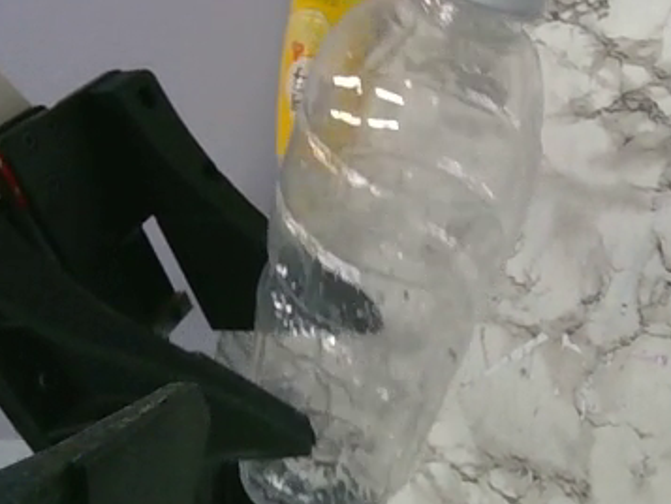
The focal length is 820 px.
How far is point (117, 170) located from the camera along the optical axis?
0.963 feet

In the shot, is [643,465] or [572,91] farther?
[572,91]

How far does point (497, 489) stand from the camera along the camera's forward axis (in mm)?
456

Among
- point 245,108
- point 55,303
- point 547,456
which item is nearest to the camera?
point 55,303

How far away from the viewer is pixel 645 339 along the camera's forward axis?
372 mm

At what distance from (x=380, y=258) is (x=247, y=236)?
0.09m

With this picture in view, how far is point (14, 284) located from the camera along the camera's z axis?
23.5 cm

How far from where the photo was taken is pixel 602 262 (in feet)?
1.34

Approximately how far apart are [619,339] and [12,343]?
0.27 meters

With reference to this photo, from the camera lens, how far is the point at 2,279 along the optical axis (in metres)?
0.23

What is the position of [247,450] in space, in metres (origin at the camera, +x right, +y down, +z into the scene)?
(-0.025, 0.059, 0.246)

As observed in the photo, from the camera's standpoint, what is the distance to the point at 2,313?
0.760ft

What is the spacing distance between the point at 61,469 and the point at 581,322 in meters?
0.35

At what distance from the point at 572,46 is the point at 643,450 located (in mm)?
234

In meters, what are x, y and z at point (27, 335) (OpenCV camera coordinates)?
(-0.082, 0.023, 0.236)

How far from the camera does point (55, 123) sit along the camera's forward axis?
274 mm

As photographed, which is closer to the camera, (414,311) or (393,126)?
(393,126)

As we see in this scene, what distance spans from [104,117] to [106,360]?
89 mm

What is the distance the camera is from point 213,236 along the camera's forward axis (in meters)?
0.29

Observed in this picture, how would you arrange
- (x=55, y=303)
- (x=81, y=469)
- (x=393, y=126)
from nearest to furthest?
(x=81, y=469), (x=393, y=126), (x=55, y=303)

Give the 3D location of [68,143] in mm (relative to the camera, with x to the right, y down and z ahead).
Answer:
(-83, -34, 278)

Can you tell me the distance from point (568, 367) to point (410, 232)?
253 mm

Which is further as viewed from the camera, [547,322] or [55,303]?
[547,322]
